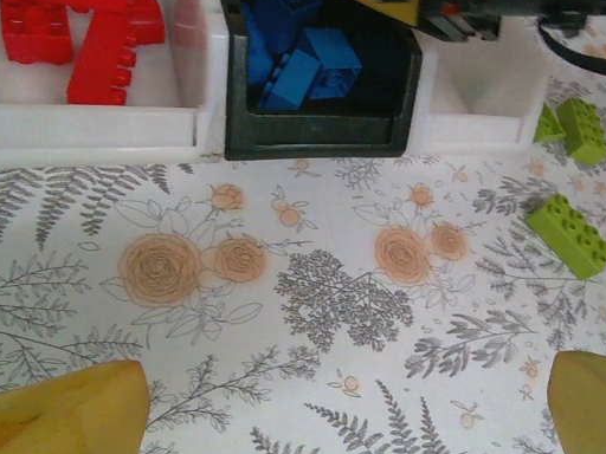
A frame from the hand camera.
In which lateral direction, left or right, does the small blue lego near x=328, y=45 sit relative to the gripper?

left

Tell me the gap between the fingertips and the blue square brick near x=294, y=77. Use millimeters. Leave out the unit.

235

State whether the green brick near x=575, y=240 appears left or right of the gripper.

right

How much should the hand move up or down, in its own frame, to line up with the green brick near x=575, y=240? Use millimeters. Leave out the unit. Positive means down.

99

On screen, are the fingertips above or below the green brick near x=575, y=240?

below

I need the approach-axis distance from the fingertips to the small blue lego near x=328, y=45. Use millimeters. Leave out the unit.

271

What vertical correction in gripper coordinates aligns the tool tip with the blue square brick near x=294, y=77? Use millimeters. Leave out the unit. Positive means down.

-20

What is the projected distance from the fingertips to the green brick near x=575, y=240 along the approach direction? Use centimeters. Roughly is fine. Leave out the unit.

23

